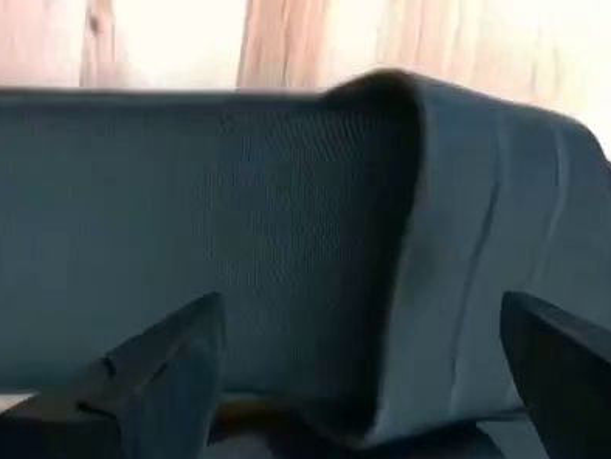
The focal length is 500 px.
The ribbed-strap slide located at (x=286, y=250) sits 6 centimetres from the gripper's fingertips.
